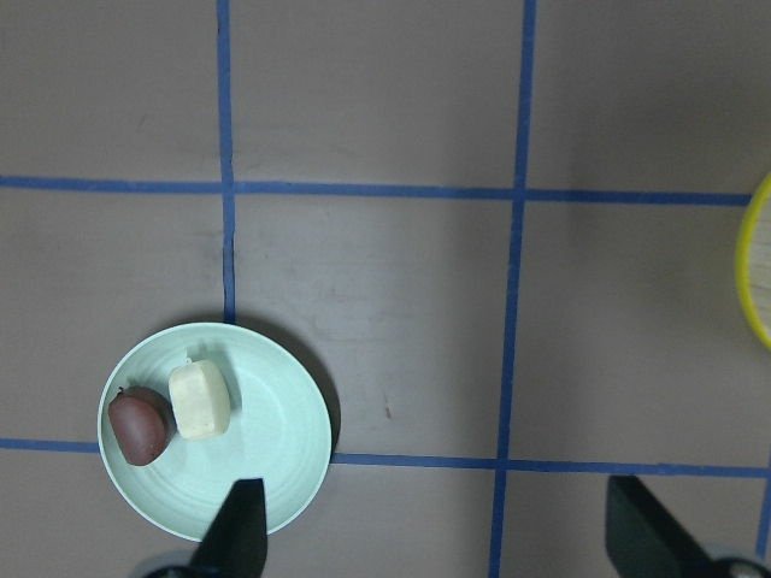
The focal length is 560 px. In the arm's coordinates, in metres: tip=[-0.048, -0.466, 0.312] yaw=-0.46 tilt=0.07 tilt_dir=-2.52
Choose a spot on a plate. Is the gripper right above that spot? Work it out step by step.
Plate: at (277, 440)
Going straight down, the gripper lands at: (415, 295)
Offset right in the picture ≈ -0.123 m
Offset up in the picture ≈ -0.129 m
Picture right, in the arm's axes = (cos(yaw), sin(yaw)) = (cos(-0.46), sin(-0.46)) = (0.896, -0.444)
Picture up, in the arm's axes = (-sin(yaw), cos(yaw)) = (0.444, 0.896)
Move = offset right × picture right + offset up × picture up = -0.123 × (0.896, -0.444) + (-0.129) × (0.444, 0.896) = (-0.167, -0.061) m
Target = tip + move = (-0.048, -0.466) + (-0.167, -0.061) = (-0.215, -0.527) m
Distance to move = √((-0.167)² + (-0.061)²) = 0.178 m
Lined up (within 0.02 m)? 0.178 ≥ 0.02, so no
